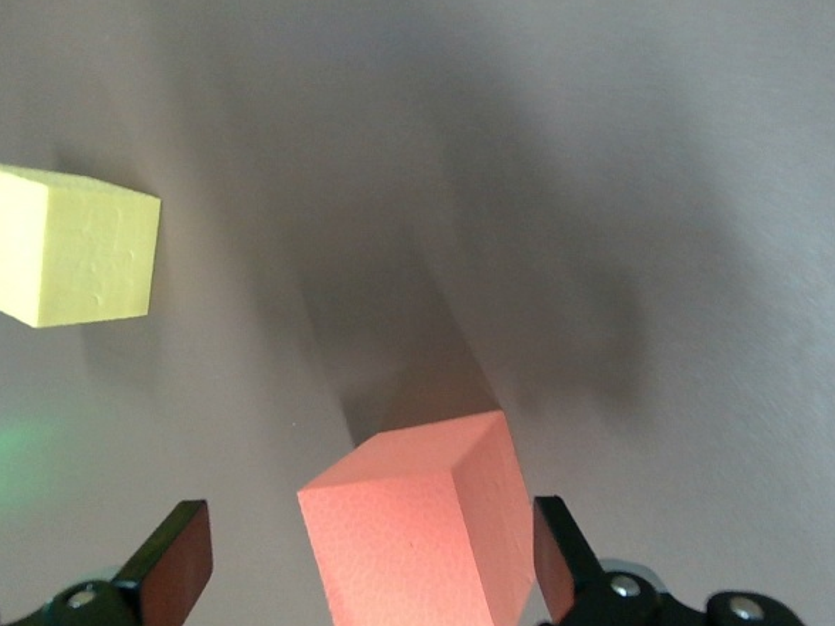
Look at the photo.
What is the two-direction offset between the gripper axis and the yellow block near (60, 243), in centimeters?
Left 14.4 cm / up 7.9 cm.
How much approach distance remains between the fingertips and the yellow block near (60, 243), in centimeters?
9.0 cm.
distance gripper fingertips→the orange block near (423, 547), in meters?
0.022 m.
